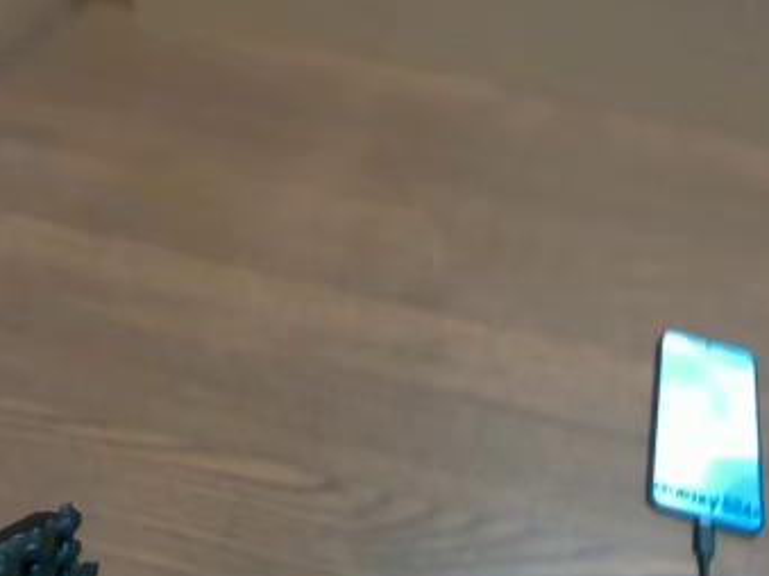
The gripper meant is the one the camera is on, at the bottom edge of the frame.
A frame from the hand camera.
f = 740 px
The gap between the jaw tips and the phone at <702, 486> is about 44.6 centimeters.
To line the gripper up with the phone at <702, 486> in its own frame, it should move 17.8 centimeters right and 26.0 centimeters down.
